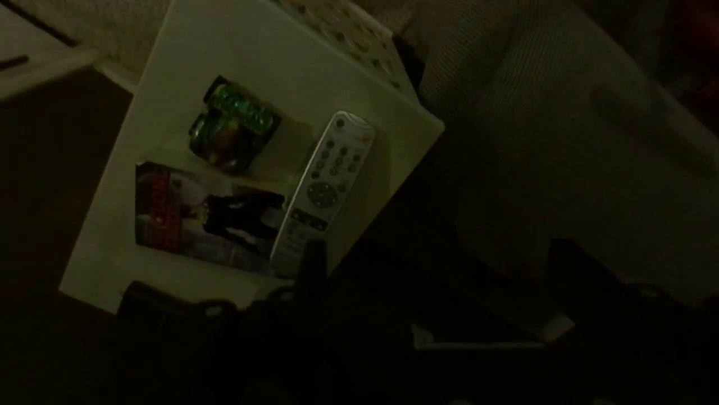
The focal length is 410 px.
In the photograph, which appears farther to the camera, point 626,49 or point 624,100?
point 626,49

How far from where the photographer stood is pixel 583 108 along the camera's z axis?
0.49 metres

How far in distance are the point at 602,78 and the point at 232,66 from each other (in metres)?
0.43

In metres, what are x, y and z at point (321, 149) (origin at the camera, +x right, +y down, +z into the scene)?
(-0.038, -0.051, 0.378)

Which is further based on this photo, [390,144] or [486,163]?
[486,163]

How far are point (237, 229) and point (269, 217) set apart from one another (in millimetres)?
38

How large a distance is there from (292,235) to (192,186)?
10.7cm

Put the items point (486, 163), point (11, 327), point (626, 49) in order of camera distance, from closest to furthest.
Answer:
point (486, 163) → point (11, 327) → point (626, 49)

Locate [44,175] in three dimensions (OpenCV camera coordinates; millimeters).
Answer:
(-589, -54, 764)

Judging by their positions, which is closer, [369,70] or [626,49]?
[369,70]

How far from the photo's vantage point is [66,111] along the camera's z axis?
92.0 cm

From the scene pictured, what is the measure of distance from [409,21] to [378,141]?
0.74 m

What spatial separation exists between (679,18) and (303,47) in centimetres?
64.7

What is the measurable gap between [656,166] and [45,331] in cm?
84.1

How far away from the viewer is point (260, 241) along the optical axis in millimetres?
432

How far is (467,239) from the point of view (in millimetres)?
555

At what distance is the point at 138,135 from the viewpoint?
1.323ft

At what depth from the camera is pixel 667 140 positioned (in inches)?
20.23

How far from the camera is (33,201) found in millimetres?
715

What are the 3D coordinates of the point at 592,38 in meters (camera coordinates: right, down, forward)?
(0.293, -0.211, 0.525)

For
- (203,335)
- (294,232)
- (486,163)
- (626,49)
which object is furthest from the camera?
(626,49)

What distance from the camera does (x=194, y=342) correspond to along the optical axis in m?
0.10

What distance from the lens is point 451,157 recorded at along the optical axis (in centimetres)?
50.4
